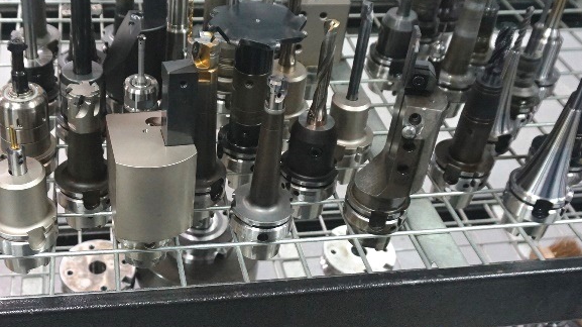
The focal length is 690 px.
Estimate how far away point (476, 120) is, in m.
0.705
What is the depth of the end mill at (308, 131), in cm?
71.2
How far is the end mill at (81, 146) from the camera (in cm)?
70.0
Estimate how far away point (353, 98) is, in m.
0.713
